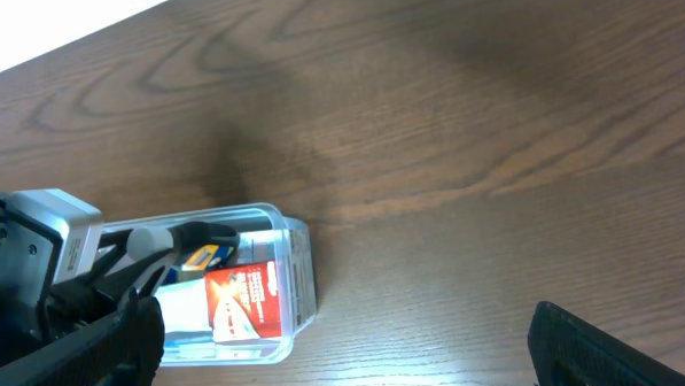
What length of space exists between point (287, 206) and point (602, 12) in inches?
14.40

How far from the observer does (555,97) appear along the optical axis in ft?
1.152

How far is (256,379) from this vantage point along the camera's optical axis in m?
0.405

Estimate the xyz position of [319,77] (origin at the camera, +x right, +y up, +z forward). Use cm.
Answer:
(-2.6, 13.0, 42.1)

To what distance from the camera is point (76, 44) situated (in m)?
0.531

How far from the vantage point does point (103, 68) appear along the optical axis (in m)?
0.512

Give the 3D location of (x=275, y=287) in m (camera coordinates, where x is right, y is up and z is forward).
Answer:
(-0.059, -0.084, 0.331)

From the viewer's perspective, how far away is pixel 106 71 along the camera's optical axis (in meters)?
0.510

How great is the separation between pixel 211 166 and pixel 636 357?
440 mm

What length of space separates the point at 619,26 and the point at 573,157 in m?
0.130

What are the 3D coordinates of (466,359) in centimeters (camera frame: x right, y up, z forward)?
(11.8, -15.7, 34.9)

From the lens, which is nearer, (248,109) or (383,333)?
(383,333)

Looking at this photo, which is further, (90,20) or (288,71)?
(90,20)

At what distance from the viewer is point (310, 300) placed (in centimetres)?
37.1

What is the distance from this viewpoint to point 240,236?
38.4 cm

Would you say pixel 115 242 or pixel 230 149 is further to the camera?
pixel 230 149

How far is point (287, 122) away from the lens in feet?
1.399

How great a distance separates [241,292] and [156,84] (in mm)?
310

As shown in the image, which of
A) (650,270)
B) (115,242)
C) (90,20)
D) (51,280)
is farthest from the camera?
(90,20)

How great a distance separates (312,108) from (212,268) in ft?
0.656

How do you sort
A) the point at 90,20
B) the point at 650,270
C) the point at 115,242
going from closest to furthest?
the point at 115,242 < the point at 650,270 < the point at 90,20

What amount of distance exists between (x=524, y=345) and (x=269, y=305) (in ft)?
0.776

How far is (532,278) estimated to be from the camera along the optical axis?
0.341m
